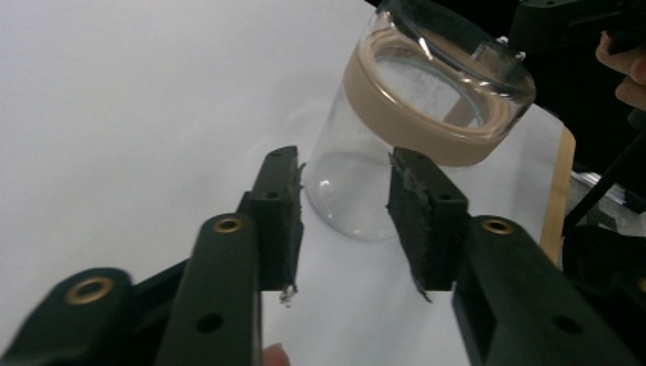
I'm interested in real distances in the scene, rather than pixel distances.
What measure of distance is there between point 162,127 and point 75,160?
5.1 cm

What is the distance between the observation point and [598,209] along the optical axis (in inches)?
50.98

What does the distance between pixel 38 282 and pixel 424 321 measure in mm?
188

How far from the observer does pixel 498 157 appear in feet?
0.964

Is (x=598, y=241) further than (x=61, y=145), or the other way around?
(x=598, y=241)

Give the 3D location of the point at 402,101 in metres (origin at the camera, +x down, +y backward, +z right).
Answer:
(-0.032, -0.129, 0.031)

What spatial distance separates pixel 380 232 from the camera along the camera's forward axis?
19.5 cm

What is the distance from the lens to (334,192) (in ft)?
0.607

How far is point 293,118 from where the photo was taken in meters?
0.248

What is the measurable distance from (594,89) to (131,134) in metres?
1.119

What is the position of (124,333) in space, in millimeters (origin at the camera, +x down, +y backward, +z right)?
(25, -55, -33)

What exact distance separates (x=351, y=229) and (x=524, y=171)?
195 millimetres

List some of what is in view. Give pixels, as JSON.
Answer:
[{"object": "jar", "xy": [386, 150]}]

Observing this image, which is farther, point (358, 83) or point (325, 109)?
point (325, 109)

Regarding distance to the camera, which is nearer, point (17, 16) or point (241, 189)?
point (241, 189)

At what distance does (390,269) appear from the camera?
197mm

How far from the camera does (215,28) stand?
28.6 centimetres

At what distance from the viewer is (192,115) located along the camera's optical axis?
224mm
